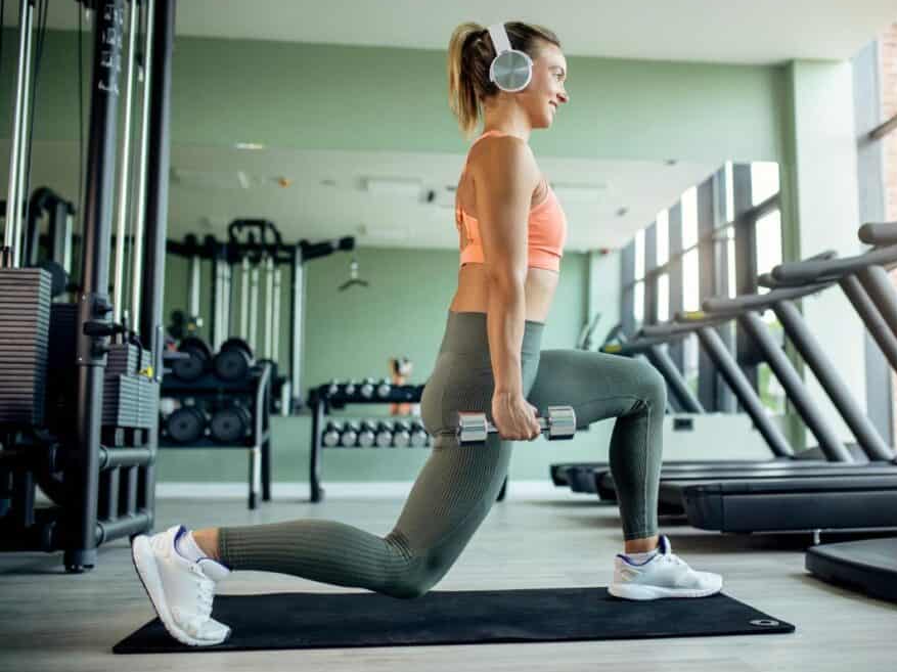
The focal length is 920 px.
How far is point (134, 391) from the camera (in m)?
3.145
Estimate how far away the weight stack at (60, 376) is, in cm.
287.5
